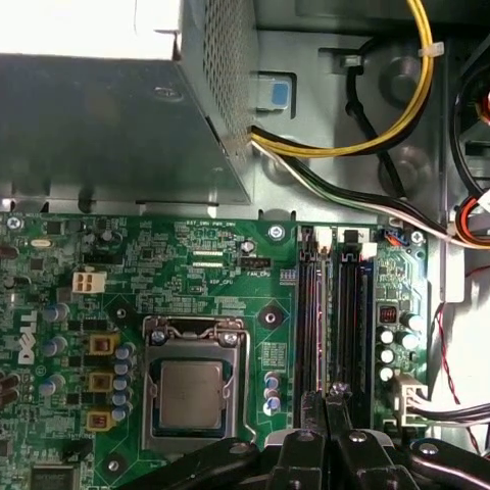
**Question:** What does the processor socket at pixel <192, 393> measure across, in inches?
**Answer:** 1.2 in

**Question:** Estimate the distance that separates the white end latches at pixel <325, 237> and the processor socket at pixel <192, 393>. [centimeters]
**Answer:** 10.0 cm

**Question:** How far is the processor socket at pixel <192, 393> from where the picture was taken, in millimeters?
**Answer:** 196 mm

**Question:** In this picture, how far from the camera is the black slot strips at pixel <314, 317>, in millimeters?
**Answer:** 203 mm

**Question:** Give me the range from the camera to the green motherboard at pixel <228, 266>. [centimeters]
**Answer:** 20.6 cm

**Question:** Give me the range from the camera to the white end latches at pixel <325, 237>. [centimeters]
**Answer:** 20.1 cm

